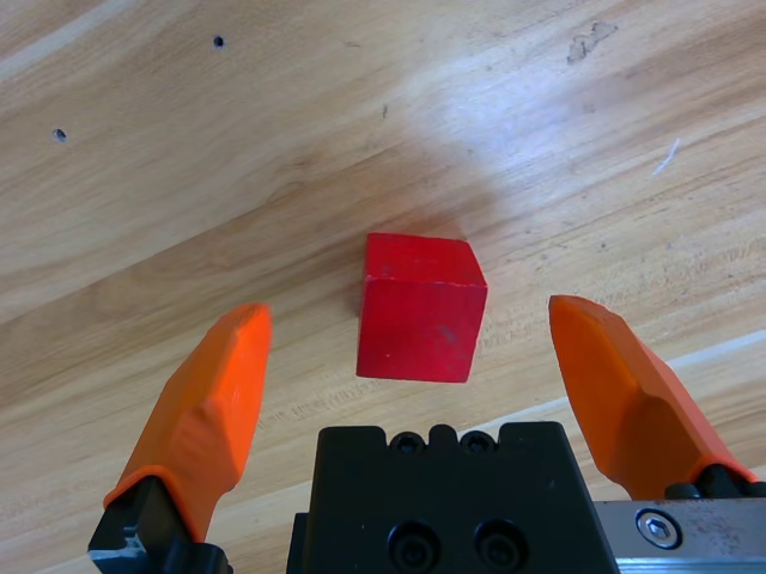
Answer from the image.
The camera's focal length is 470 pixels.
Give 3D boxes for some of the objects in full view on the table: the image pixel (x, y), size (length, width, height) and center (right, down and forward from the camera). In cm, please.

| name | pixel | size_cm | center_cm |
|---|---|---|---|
| red cube | [424, 299] | [3.8, 3.8, 4.4] | [1.1, 0.4, 17.3] |

